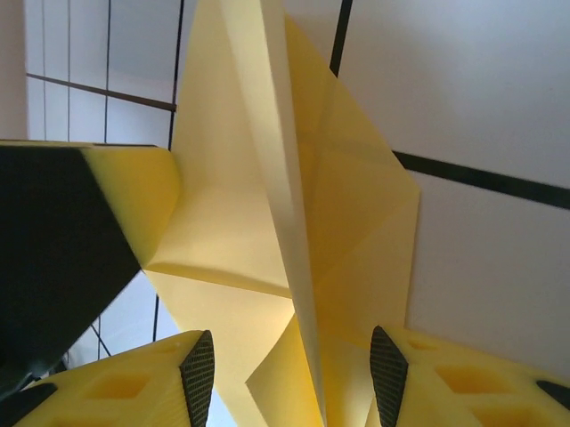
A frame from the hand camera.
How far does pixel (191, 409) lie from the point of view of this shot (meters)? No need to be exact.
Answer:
The camera is separated from pixel (191, 409) by 0.08 meters.
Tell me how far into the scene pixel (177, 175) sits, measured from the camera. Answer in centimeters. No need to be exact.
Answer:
Pixel (177, 175) appears at a camera distance of 14 centimeters.
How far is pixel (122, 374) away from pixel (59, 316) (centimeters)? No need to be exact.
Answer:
Between pixel (122, 374) and pixel (59, 316), the distance is 3 centimeters.
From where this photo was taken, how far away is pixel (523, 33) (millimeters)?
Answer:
The camera is separated from pixel (523, 33) by 71 millimeters.
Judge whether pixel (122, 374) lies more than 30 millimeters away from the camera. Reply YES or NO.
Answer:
YES.
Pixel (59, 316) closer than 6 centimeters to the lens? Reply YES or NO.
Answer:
NO.
